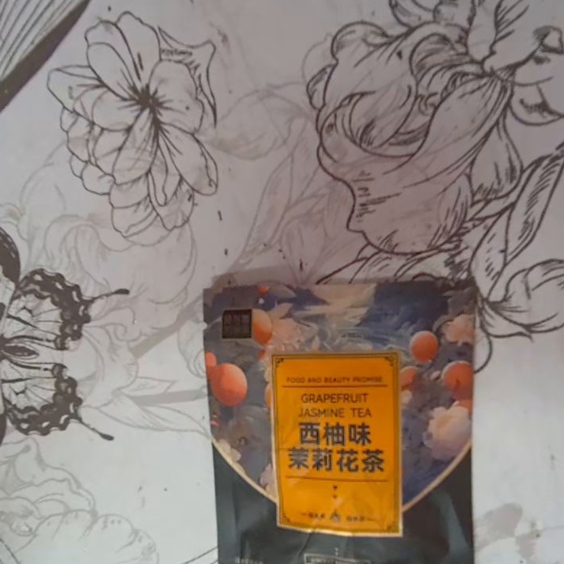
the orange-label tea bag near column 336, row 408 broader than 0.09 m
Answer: no
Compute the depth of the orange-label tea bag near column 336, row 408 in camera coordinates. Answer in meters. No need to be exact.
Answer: about 0.16 m
